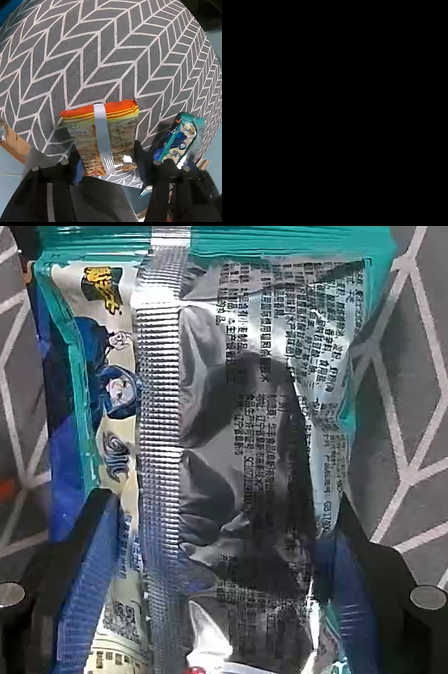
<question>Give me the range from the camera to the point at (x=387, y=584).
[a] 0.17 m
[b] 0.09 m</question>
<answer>[b]</answer>
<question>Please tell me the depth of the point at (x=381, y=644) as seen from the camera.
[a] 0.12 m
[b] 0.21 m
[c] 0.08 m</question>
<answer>[c]</answer>
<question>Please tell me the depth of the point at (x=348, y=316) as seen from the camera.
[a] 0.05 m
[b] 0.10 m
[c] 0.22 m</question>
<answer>[b]</answer>
